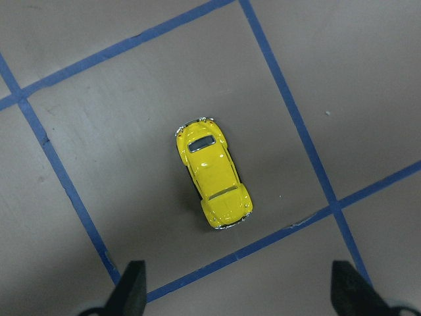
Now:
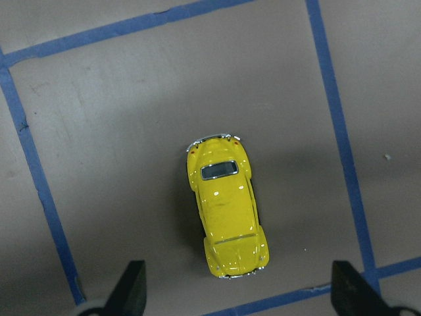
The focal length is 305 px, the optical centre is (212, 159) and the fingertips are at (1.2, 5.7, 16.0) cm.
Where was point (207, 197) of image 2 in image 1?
[196, 165]
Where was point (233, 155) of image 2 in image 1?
[210, 131]
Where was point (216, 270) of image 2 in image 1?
[215, 222]
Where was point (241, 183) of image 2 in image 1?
[220, 151]
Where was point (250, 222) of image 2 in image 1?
[232, 180]
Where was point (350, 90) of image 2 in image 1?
[289, 67]
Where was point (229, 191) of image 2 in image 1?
[211, 157]
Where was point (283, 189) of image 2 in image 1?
[255, 153]
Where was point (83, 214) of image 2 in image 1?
[103, 201]
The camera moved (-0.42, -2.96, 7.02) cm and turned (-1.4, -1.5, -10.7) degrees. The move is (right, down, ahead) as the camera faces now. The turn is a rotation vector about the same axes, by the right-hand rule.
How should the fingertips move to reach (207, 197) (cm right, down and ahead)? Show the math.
Match in image 1: (196, 165)
Lens distortion: small
Corrected for the turn = (196, 165) rotated by (1.4, 1.5, 10.7) degrees = (204, 155)
Parallax in y = 155 − 197 = -42 px
Pixels from centre = 155 − 159 = -4 px
Depth = (focal length × move down − pixels from centre × move ahead) / parallax = (305 × (-2.96) − (-4) × 7.02) / (-42) = (-902.8 − (-28.08)) / (-42) = -874.72 / (-42) = 20.8 cm
Right of the camera = (x − centre x) × depth / focal length = (207 − 212) × 20.8 / 305 = -0.3 cm
Down from the camera = (y − centre y) × depth / focal length = (197 − 159) × 20.8 / 305 = 2.6 cm
Offset = (right, down, depth) − fingertips = (-0.3, 2.6, 20.8) − (1.2, 5.7, 16.0) = (-1.5, -3.1, 4.8) cm
Would closing now pinch that exact spot? no
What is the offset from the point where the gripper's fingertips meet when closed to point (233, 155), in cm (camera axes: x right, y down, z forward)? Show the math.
Match in image 1: (210, 131)
Lens distortion: small
Corrected for the turn = (210, 131) rotated by (1.4, 1.5, 10.7) degrees = (224, 124)
Parallax in y = 124 − 155 = -31 px
Pixels from centre = 124 − 159 = -35 px
Depth = (focal length × move down − pixels from centre × move ahead) / parallax = (305 × (-2.96) − (-35) × 7.02) / (-31) = (-902.8 − (-245.7)) / (-31) = -657.1 / (-31) = 21.2 cm
Right of the camera = (x − centre x) × depth / focal length = (233 − 212) × 21.2 / 305 = 1.5 cm
Down from the camera = (y − centre y) × depth / focal length = (155 − 159) × 21.2 / 305 = -0.3 cm
Offset = (right, down, depth) − fingertips = (1.5, -0.3, 21.2) − (1.2, 5.7, 16.0) = (0.3, -6.0, 5.2) cm
Would closing now pinch that exact spot? no
